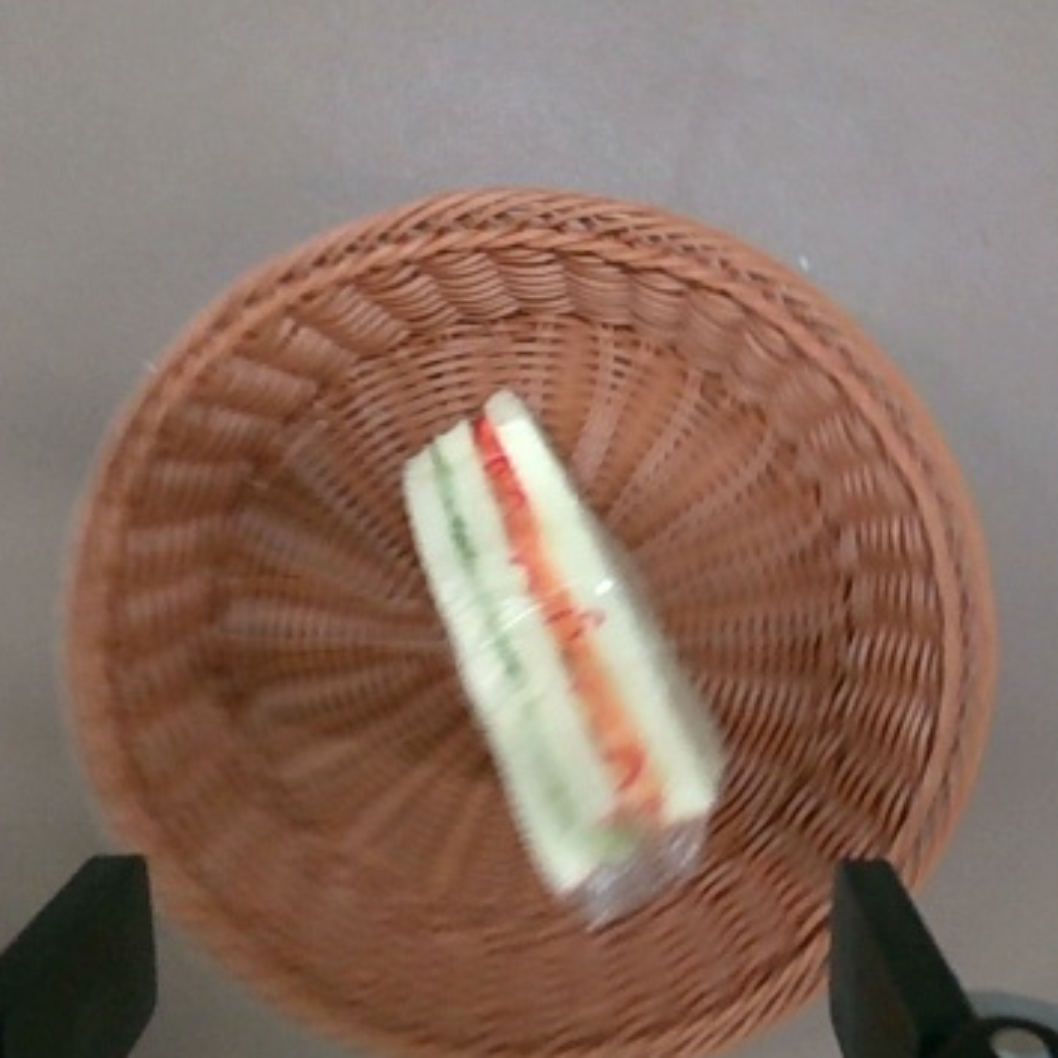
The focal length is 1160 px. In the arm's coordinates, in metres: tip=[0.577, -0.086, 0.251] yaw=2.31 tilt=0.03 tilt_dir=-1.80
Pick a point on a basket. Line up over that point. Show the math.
Basket: pixel (284, 746)
Where the gripper would land: (549, 619)
Gap right in the picture ~ -0.098 m
Gap up in the picture ~ -0.065 m
Picture right, in the arm's axes = (cos(yaw), sin(yaw)) = (cos(2.31), sin(2.31)) = (-0.674, 0.739)
Picture up, in the arm's axes = (-sin(yaw), cos(yaw)) = (-0.739, -0.674)
Move = gap right * picture right + gap up * picture up = -0.098 * (-0.674, 0.739) + (-0.065) * (-0.739, -0.674) = (0.114, -0.029) m
New position = tip + move = (0.577, -0.086) + (0.114, -0.029) = (0.691, -0.115) m
Length of the move = sqrt(0.114**2 + (-0.029)**2) = 0.118 m
Lined up already (within 0.02 m)? 0.118 >= 0.02, so no
